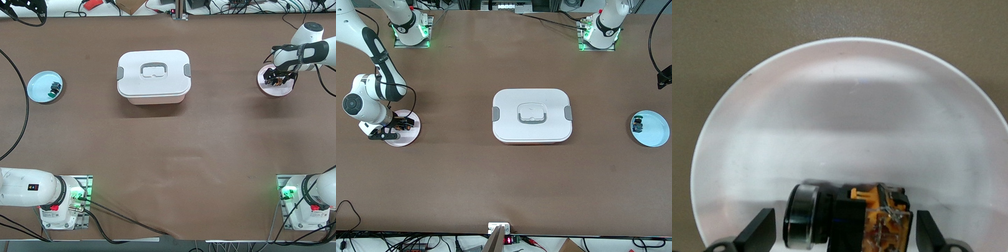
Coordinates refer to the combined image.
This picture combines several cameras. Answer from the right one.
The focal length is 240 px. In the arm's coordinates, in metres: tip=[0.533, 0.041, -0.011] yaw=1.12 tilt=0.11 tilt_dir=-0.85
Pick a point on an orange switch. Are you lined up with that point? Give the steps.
Orange switch: pixel (850, 227)
Spot straight below the gripper: (847, 216)
Offset right in the picture ≈ 0.005 m
Offset up in the picture ≈ 0.016 m (measured parallel to the ground, though from here the point appears below the landing spot)
Picture right, in the arm's axes = (cos(yaw), sin(yaw)) = (cos(1.12), sin(1.12)) = (0.436, 0.900)
Picture up, in the arm's axes = (-sin(yaw), cos(yaw)) = (-0.900, 0.436)
Move = offset right · picture right + offset up · picture up = 0.005 · (0.436, 0.900) + 0.016 · (-0.900, 0.436) = (-0.012, 0.011) m
Goal = tip + move = (0.533, 0.041) + (-0.012, 0.011) = (0.521, 0.052) m
Distance to move = √((-0.012)² + 0.011²) = 0.016 m
Lined up (within 0.02 m)? 0.016 < 0.02, so yes
